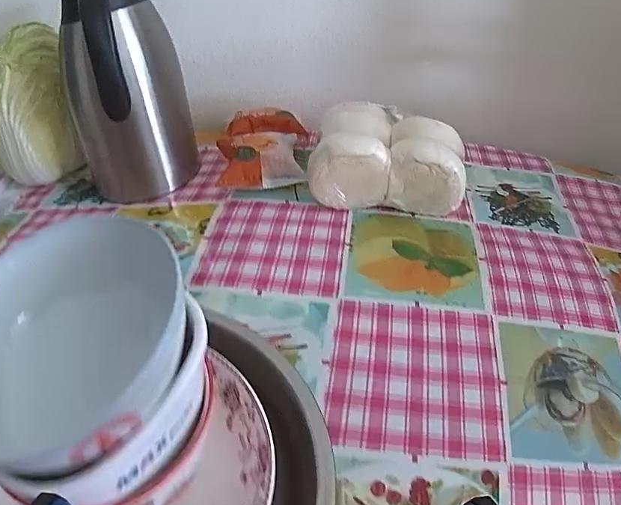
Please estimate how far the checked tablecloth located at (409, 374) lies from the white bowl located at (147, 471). Estimated: 20.2 centimetres.
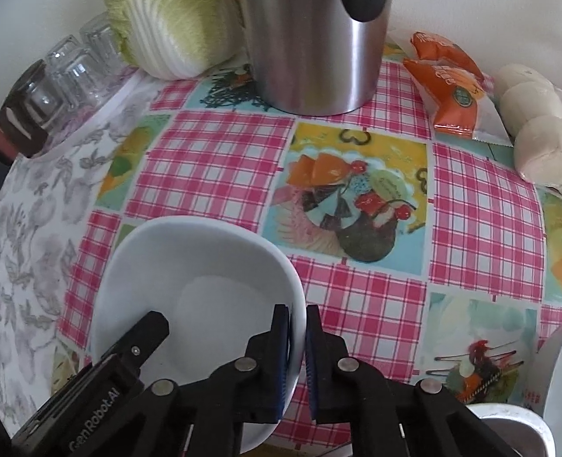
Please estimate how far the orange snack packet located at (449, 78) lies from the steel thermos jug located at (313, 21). Estimated: 13.1 centimetres.
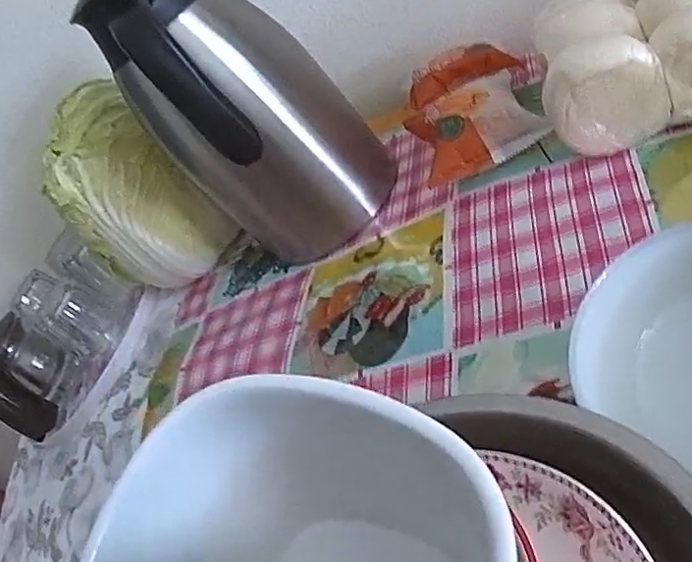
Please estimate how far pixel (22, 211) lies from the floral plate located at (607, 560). Estimated: 80.6 centimetres.
